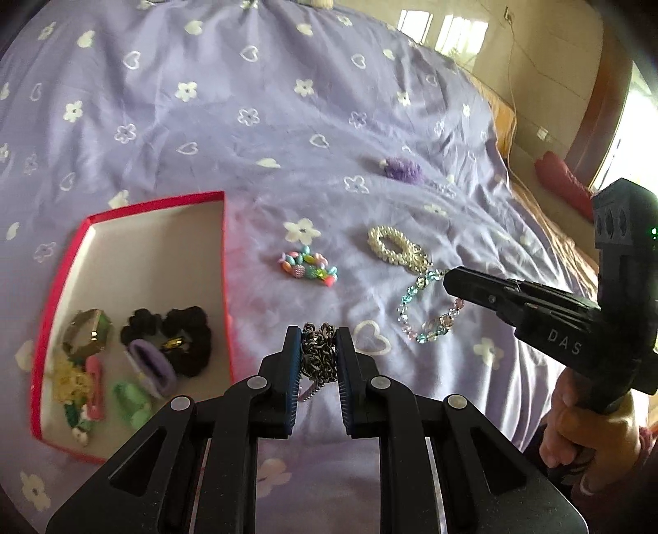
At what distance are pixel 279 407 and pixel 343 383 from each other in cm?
2.5

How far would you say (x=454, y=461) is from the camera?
0.150ft

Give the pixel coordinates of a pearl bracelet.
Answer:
(397,248)

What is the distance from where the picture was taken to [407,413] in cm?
6.3

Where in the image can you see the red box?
(225, 263)

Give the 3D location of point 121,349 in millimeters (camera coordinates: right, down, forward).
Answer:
(-173, 70, 168)

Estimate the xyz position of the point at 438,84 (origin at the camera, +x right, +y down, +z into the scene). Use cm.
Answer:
(33.6, -51.7, 50.5)

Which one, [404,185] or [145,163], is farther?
[404,185]

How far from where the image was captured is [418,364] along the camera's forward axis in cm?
20.3

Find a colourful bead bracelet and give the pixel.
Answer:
(309, 267)

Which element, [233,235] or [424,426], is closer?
[424,426]

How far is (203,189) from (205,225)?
74 millimetres

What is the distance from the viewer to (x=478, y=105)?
56.0 cm

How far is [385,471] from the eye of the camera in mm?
48

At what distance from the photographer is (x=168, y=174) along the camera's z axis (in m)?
0.32

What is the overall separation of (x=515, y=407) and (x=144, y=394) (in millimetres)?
334

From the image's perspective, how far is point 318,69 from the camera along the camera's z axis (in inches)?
16.43

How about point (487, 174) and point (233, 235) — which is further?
point (487, 174)

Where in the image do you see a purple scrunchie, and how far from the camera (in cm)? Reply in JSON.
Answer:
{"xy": [403, 168], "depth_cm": 42.5}

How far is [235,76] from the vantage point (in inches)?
14.82

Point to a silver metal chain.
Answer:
(318, 357)

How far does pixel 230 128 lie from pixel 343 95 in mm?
255
